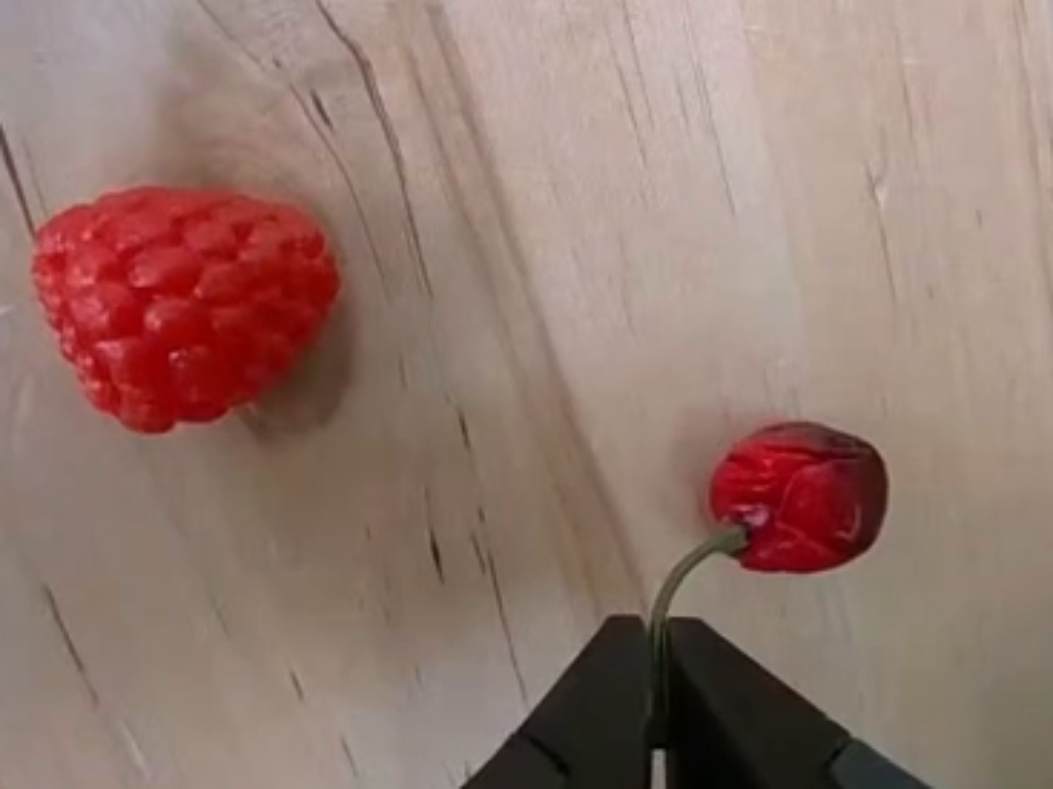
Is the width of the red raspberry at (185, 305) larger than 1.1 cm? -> yes
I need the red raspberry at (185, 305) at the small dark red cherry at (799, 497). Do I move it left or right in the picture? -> right
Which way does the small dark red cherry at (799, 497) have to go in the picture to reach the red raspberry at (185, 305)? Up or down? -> up
